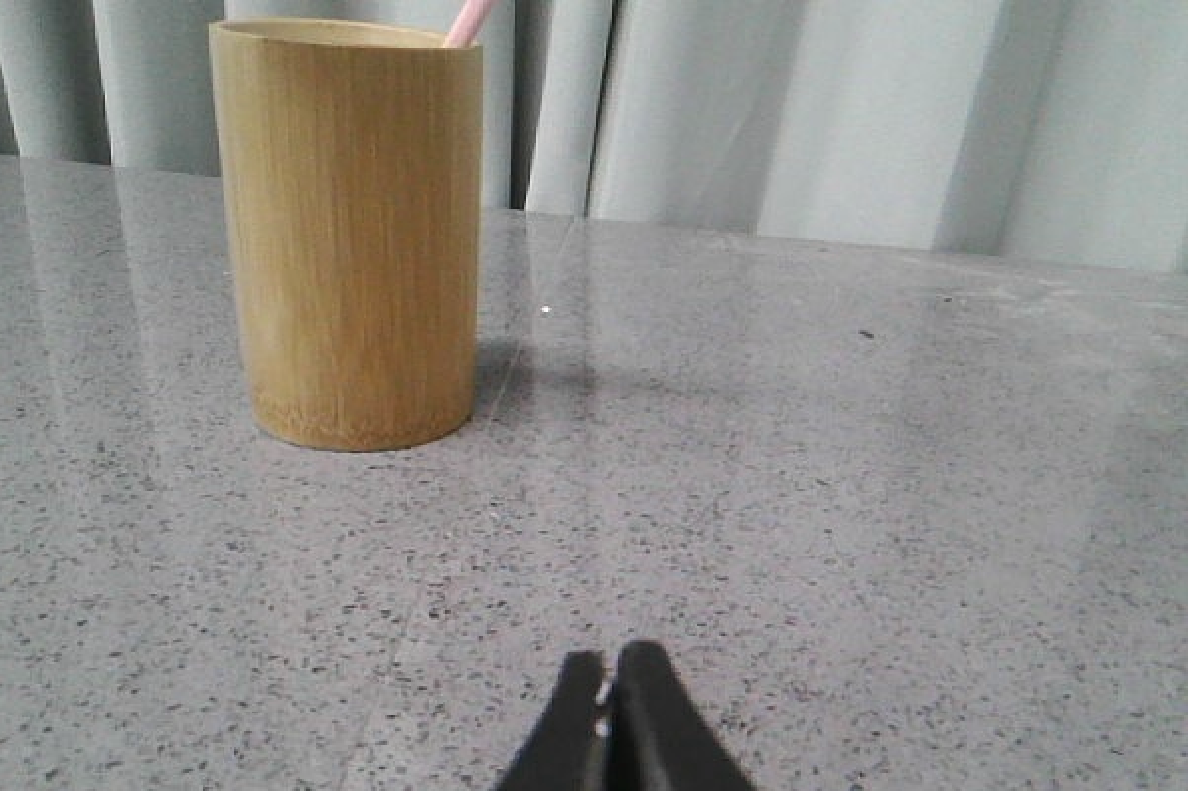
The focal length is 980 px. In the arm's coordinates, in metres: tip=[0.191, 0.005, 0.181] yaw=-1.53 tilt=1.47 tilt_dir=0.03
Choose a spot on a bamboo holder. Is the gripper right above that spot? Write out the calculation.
Bamboo holder: at (346, 120)
Where the gripper would land: below the image
Gap right in the image ≈ -0.079 m
Gap up in the image ≈ 0.201 m
Image right, in the arm's axes = (cos(yaw), sin(yaw)) = (cos(-1.53), sin(-1.53)) = (0.041, -0.999)
Image up, in the arm's axes = (-sin(yaw), cos(yaw)) = (0.999, 0.041)
Move = gap right * image right + gap up * image up = -0.079 * (0.041, -0.999) + 0.201 * (0.999, 0.041) = (0.198, 0.087) m
New position = tip + move = (0.191, 0.005) + (0.198, 0.087) = (0.389, 0.092) m
Distance to move = sqrt(0.198^2 + 0.087^2) = 0.216 m
Lined up (within 0.02 m)? 0.216 >= 0.02, so no
